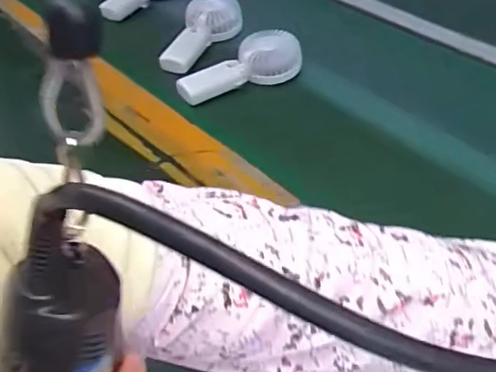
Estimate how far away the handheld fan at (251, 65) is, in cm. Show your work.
Edges: (175, 83), (302, 51)
Physical span ≈ 18.5 cm
Span in pixels = √((302 − 175)² + (83 − 51)²) = 131 px
Focal length ≈ 530 px
Distance from the camera = focal length × physical span / span in pixels = 530 × 18.5 / 131 = 74.8 cm
